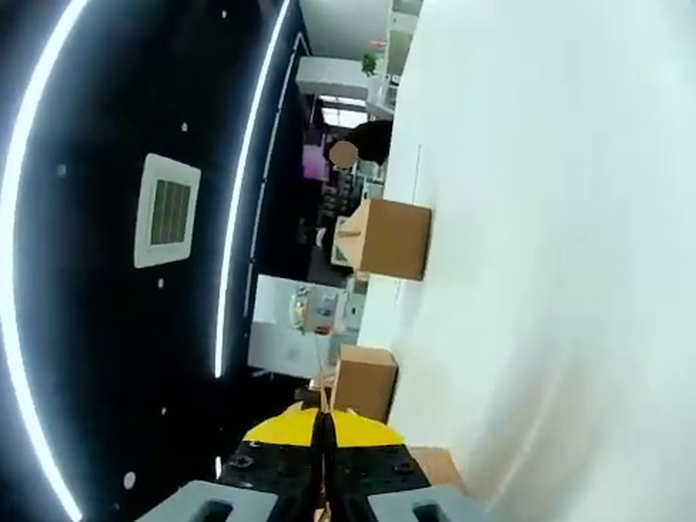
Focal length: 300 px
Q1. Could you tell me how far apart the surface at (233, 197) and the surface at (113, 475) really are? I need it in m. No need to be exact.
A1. Approx. 3.61 m.

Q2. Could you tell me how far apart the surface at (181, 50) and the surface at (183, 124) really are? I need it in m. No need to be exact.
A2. Approx. 0.75 m.

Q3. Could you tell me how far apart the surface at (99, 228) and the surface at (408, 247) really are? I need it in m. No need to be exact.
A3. Approx. 2.16 m.

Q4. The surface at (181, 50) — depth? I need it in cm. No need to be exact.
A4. Approx. 191 cm.

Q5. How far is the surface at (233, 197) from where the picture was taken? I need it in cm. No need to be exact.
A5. Approx. 371 cm.

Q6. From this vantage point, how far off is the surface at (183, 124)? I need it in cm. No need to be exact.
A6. Approx. 231 cm.

